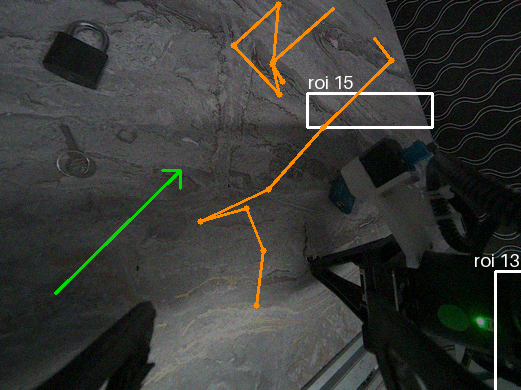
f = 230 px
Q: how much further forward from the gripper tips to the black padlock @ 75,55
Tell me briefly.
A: About 13.1 cm, forward only.
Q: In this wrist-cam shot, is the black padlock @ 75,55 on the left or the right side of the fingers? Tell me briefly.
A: For the black padlock @ 75,55, it's left.
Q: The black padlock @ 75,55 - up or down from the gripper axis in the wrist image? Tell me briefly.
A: Up in the wrist-cam view.
